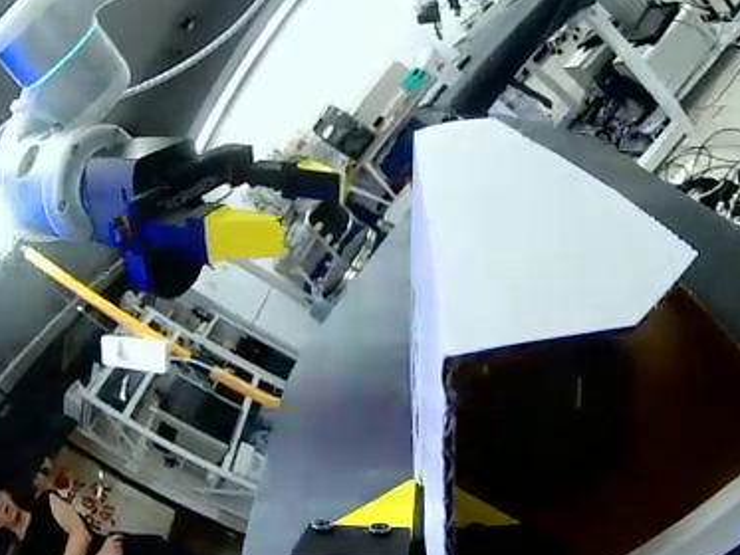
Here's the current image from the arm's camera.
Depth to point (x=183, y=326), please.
393.0 cm.
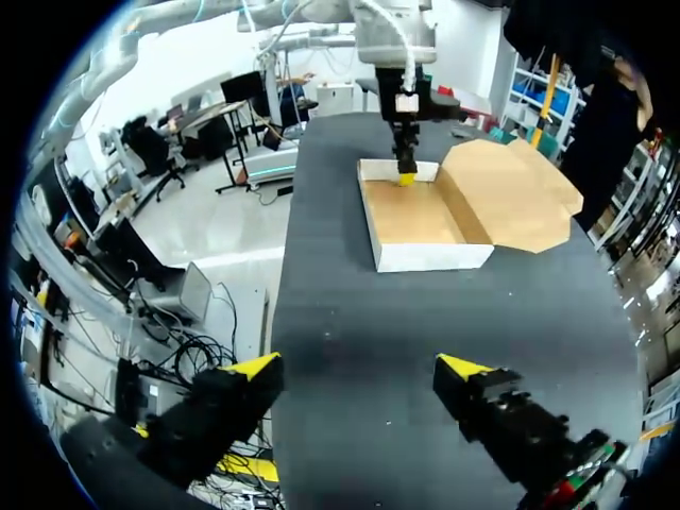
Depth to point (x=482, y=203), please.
26.3 cm.
